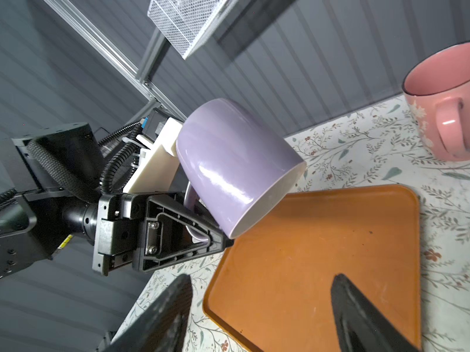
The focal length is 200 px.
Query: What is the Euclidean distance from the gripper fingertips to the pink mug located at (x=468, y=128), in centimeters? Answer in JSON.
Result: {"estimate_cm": 29.7}
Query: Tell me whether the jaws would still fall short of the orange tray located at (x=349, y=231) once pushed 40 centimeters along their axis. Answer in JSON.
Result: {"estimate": false}
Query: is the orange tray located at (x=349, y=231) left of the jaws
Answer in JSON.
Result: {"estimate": false}
